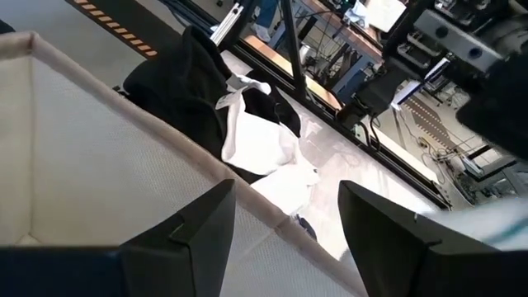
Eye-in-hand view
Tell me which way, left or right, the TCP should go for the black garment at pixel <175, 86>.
Going by the photo, left.
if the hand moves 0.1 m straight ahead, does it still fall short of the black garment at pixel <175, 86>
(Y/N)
Y
